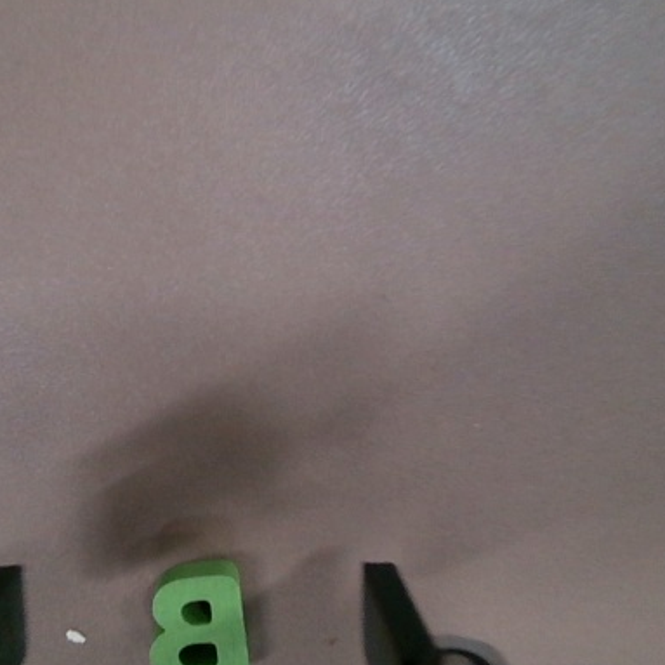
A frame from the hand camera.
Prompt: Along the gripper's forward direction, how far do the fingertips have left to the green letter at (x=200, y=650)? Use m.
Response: 0.008 m forward.

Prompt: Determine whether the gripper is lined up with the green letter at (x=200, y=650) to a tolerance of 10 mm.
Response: no

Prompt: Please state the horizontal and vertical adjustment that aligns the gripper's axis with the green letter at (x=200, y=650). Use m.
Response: 0.001 m right, 0.022 m down.

